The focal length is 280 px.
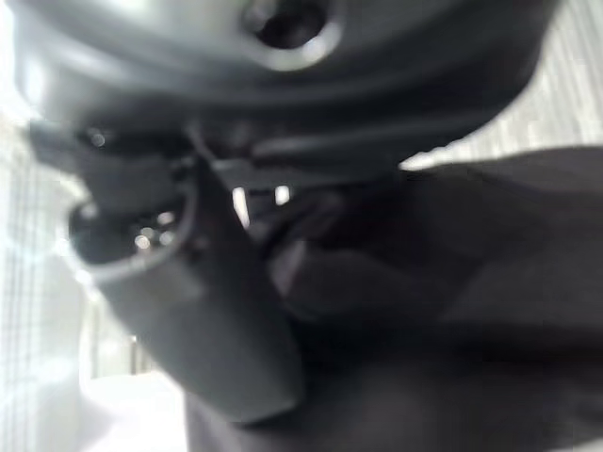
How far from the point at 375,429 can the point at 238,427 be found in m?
0.039

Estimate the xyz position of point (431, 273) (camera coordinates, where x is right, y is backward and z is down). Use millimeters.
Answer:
(43, -94, 12)

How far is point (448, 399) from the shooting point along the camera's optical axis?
0.249 feet

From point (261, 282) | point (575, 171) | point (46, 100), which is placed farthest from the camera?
point (575, 171)

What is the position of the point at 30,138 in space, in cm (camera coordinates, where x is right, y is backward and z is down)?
(-4.9, -5.1, -1.8)

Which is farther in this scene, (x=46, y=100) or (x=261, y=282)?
(x=261, y=282)

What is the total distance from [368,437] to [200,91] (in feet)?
0.288

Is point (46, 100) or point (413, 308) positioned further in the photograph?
point (413, 308)

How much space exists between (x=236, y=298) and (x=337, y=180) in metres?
0.055

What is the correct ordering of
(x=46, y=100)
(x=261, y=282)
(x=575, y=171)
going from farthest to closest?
(x=575, y=171)
(x=261, y=282)
(x=46, y=100)

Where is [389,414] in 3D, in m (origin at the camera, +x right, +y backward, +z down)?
(0.023, -0.075, 0.047)

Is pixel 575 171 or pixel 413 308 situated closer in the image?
pixel 413 308

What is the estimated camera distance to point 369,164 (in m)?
0.083

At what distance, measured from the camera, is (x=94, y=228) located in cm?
5.8

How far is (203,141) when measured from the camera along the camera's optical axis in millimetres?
61

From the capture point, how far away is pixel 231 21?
0.040 meters

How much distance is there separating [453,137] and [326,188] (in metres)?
0.054

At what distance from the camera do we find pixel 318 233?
107 mm

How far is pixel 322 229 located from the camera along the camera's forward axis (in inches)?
4.26

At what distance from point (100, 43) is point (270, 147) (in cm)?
3.3

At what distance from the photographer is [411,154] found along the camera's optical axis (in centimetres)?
7.7

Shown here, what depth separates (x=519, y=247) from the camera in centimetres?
9.9
